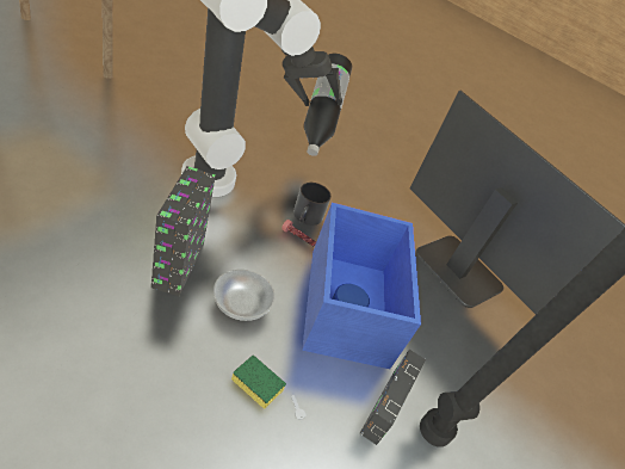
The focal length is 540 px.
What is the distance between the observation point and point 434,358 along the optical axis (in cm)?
122.6

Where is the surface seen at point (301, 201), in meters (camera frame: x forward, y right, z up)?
(1.402, -0.029, 0.086)

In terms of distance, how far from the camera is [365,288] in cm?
132.2

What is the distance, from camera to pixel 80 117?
1500 mm

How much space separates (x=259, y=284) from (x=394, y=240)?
0.343m

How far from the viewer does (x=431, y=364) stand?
121.1cm

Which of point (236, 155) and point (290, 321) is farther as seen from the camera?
point (236, 155)

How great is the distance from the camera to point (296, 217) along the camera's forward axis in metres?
1.439

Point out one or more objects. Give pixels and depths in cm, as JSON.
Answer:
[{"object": "bottle", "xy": [326, 106], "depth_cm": 146.3}, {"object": "box", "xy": [393, 397], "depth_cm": 101.8}, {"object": "monitor", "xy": [505, 213], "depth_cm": 126.4}]

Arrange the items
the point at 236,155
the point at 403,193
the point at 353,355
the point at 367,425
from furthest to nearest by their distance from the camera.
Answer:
the point at 403,193, the point at 236,155, the point at 353,355, the point at 367,425

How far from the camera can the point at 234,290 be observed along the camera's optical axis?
120.9 cm

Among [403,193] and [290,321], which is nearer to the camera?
[290,321]

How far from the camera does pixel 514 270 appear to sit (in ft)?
4.307

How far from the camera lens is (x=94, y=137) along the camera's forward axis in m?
1.457

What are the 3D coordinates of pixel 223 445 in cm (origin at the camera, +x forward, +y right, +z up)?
(96.1, -15.9, -37.9)

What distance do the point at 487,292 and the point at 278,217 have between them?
58.5 cm

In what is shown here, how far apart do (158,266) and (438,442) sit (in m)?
0.664

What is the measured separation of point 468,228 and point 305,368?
0.580 meters
